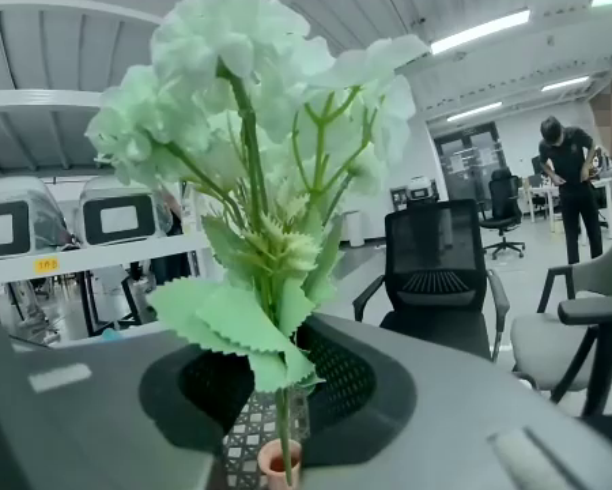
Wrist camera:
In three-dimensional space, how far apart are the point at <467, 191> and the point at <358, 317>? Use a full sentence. The distance of the point at <467, 191> from the point at <358, 317> is about 439.1 centimeters.
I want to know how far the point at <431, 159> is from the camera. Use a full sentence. The point at <431, 159> has a depth from the camera of 307.5 centimeters.
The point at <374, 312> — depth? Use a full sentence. The camera sees the point at <374, 312> at a depth of 194.5 centimeters.
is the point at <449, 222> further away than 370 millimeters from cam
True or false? true
